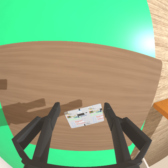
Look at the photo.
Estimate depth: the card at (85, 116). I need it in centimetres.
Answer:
20.6 cm
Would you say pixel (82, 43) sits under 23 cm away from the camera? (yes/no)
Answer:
Yes
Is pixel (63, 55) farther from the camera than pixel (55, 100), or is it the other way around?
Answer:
Pixel (55, 100)
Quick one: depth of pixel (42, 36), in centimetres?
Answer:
15.3 cm
